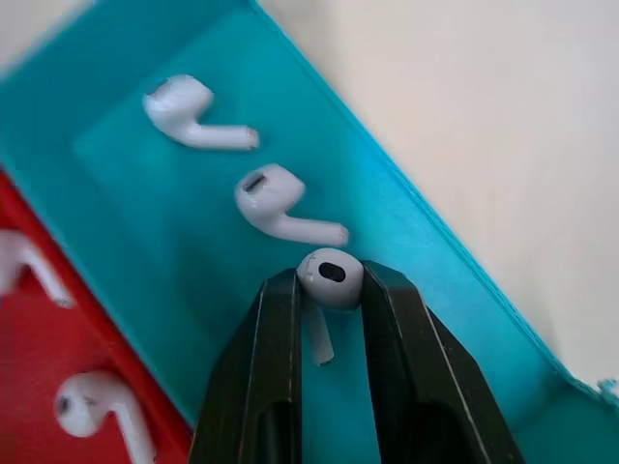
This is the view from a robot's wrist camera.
the single earbud at (331, 279) to point (153, 70) dist	87 millimeters
relative depth point (153, 70) wrt the single earbud at (331, 279)	29 millimeters
camera range to point (540, 393)	112 millimeters
